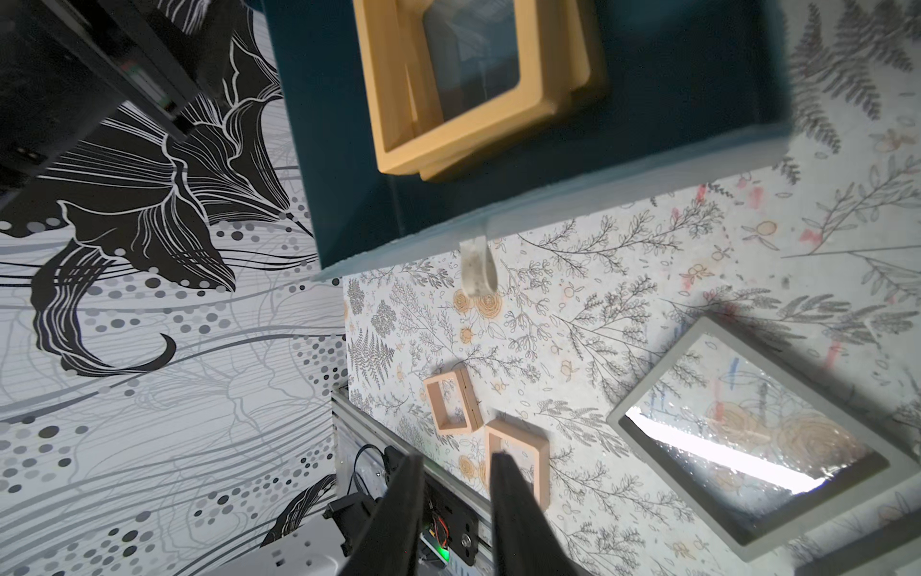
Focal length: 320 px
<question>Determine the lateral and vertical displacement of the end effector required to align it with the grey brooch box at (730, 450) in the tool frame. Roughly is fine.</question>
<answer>Move the gripper 19 cm to the right and 11 cm down.</answer>
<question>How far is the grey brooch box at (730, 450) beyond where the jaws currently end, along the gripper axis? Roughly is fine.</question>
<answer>9 cm forward.</answer>
